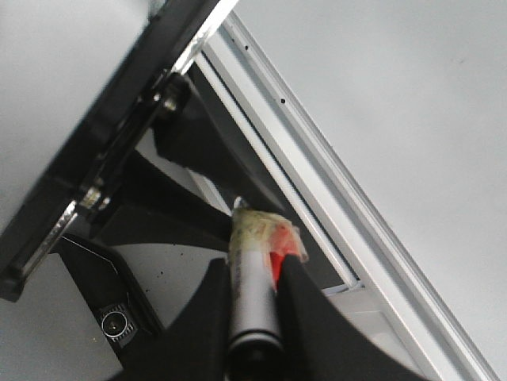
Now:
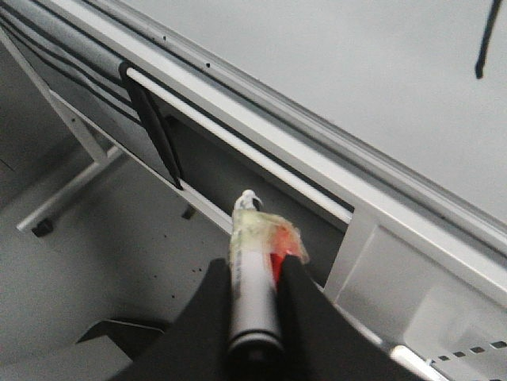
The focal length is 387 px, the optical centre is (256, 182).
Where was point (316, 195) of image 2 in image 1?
[328, 249]
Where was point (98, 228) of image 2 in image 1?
hidden
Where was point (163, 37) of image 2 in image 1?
[245, 46]
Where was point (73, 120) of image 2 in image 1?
hidden
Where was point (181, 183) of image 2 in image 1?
hidden
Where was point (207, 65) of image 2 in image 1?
[282, 101]
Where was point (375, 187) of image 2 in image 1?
[394, 281]
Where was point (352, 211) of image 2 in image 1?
[356, 278]
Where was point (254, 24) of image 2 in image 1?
[357, 103]
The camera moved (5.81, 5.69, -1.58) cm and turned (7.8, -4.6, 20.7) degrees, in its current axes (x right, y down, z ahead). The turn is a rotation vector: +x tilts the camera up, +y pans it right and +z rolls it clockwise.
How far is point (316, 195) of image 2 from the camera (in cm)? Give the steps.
Same point in image 1: (328, 249)
Lens distortion: small
Without the rotation = (328, 249) rotated by (-7.8, 4.6, -20.7) degrees = (393, 268)
Parallax in x = 393 − 316 = 77 px
Pixels from centre = 393 − 256 = 137 px
Depth = (focal length × move right − pixels from centre × move ahead) ÷ parallax = (387 × 5.81 − 137 × (-1.58)) ÷ 77 = (2248.47 − (-216.46)) ÷ 77 = 2464.93 ÷ 77 = 32.0 cm
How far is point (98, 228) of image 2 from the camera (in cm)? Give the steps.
Same point in image 1: hidden, so can't triangulate
Depth by eye ≈ 104.6 cm
